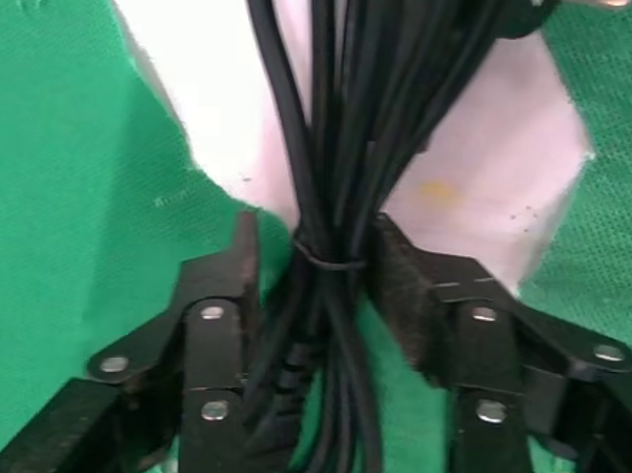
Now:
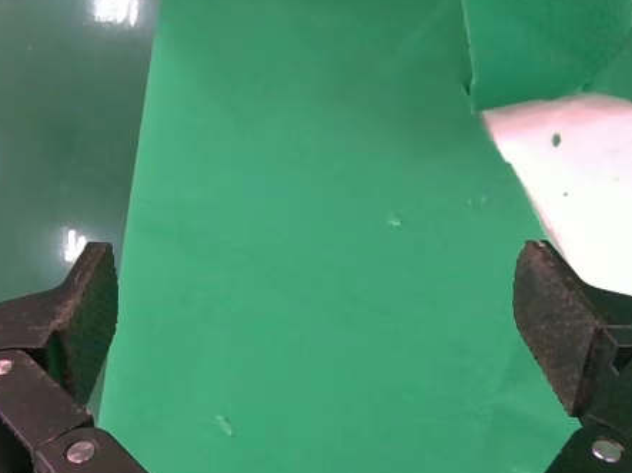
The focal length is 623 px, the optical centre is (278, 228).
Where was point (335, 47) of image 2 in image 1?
out of view
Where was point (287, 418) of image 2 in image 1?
out of view
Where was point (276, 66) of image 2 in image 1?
out of view
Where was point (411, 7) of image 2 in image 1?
out of view
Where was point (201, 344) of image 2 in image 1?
out of view
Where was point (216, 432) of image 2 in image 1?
out of view
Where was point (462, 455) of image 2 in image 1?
hidden
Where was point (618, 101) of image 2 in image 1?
out of view
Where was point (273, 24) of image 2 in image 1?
out of view
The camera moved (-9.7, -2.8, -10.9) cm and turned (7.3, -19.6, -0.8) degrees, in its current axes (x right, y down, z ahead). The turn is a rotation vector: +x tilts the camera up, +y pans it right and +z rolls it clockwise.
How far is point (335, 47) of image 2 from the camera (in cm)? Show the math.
Match in image 1: out of view, so can't triangulate
Depth ≈ 31.5 cm
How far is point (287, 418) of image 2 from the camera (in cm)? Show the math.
Match in image 1: out of view, so can't triangulate
Depth ≈ 37.5 cm
